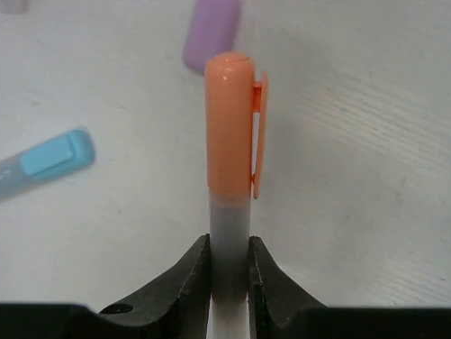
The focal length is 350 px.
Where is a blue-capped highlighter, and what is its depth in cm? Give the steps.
Location: (67, 153)
Edge pixels: (16, 154), (30, 187)
Size in the image = √((30 - 16)² + (187 - 154)²) = 36 px
Physical size ≈ 2.4 cm
Distance from the camera = focal length · physical size / size in the image = 350 · 2.4 / 36 = 23.3 cm
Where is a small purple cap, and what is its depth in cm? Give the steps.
Location: (212, 32)
Edge pixels: (190, 26), (234, 38)
Size in the image = √((234 - 190)² + (38 - 26)²) = 46 px
Physical size ≈ 2.5 cm
Distance from the camera = focal length · physical size / size in the image = 350 · 2.5 / 46 = 19.0 cm
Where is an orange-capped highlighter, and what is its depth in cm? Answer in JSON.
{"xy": [237, 96], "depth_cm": 10.0}
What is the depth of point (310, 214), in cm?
20.5
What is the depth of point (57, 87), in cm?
23.4
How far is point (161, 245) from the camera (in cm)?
23.2
